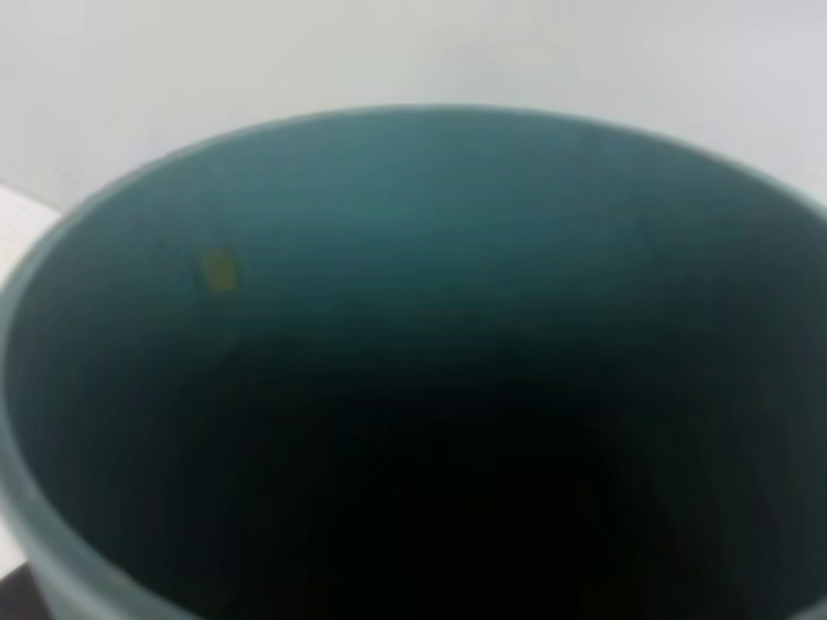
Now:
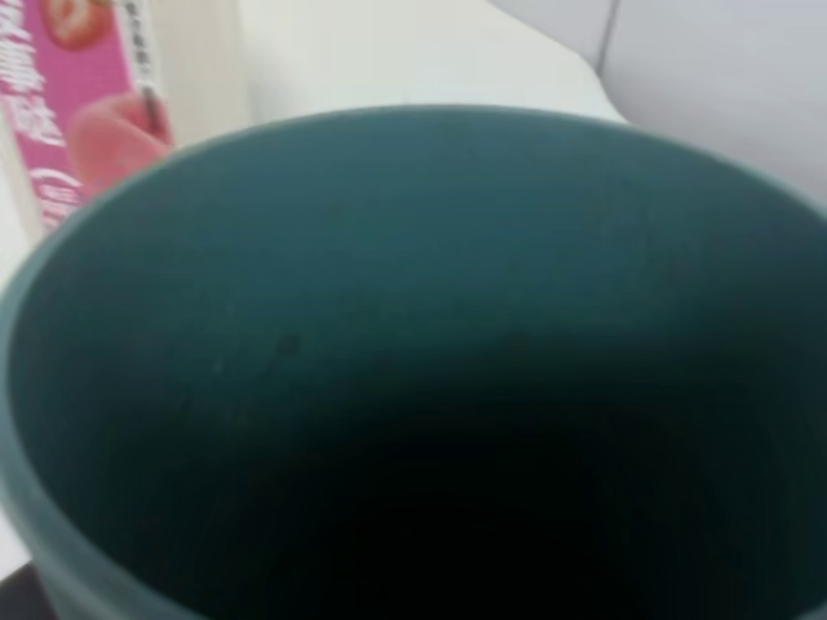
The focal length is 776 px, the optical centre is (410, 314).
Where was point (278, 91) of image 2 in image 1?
out of view
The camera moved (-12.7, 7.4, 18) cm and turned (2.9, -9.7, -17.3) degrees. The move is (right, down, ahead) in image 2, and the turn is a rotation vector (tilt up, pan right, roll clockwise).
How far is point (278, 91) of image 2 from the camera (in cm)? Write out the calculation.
Match in image 1: out of view, so can't triangulate
Depth by eye ≈ 32.2 cm
